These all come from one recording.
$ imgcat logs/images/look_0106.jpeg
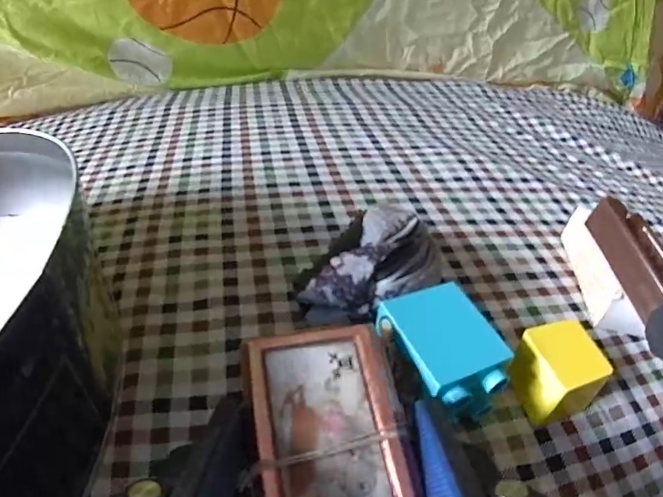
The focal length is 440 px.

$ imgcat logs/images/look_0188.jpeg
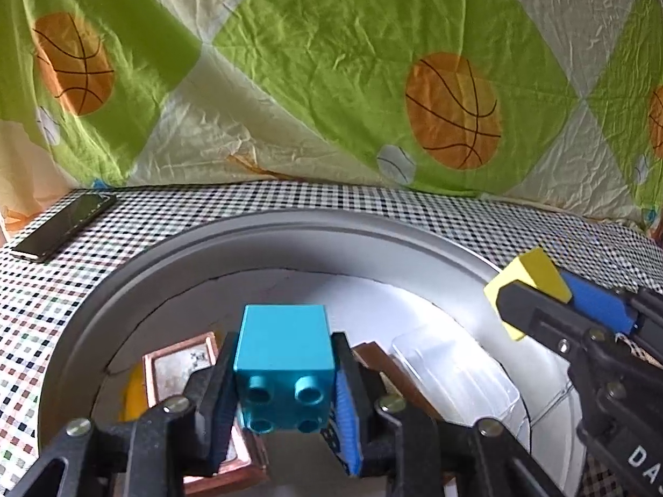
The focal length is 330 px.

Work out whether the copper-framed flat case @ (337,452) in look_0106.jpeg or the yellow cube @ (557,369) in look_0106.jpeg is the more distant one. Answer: the yellow cube
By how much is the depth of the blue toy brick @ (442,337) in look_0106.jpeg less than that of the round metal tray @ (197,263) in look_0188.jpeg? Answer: 94 mm
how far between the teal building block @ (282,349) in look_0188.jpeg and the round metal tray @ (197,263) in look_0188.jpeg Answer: about 140 mm
